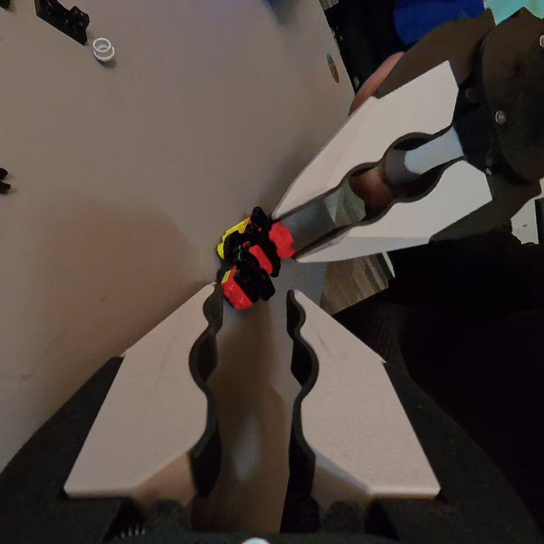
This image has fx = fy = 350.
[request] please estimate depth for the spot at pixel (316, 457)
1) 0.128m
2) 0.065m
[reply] 2) 0.065m
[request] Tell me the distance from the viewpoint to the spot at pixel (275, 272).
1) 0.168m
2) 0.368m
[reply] 1) 0.168m
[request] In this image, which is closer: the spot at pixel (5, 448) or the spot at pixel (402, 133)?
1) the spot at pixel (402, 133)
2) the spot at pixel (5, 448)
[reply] 2) the spot at pixel (5, 448)
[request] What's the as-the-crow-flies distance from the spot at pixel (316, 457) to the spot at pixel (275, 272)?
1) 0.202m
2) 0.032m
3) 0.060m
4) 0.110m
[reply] 4) 0.110m
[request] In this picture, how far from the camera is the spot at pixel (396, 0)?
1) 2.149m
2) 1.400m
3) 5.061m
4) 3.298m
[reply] 1) 2.149m
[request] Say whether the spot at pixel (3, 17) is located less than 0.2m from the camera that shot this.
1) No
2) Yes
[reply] 2) Yes
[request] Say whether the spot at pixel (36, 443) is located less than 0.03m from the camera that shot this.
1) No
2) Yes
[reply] 1) No
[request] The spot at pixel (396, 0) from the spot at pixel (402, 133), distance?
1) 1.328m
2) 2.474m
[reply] 2) 2.474m
